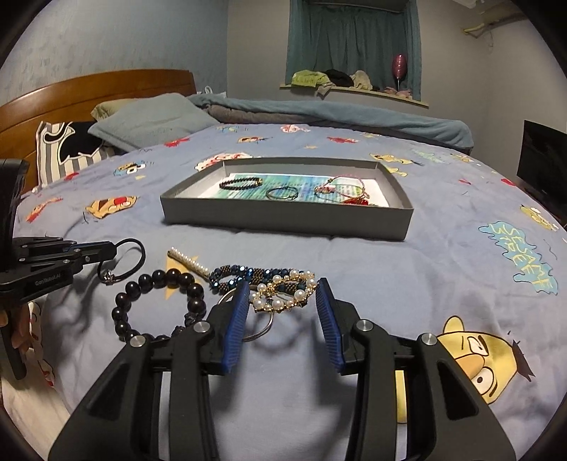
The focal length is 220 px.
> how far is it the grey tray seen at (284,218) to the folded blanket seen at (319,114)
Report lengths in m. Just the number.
1.098
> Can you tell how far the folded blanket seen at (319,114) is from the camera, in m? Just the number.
1.077
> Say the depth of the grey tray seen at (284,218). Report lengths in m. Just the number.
0.216
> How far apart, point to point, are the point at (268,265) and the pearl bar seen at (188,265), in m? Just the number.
0.073
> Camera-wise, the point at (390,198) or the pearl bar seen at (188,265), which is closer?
pearl bar seen at (188,265)
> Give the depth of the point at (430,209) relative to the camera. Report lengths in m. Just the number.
0.261
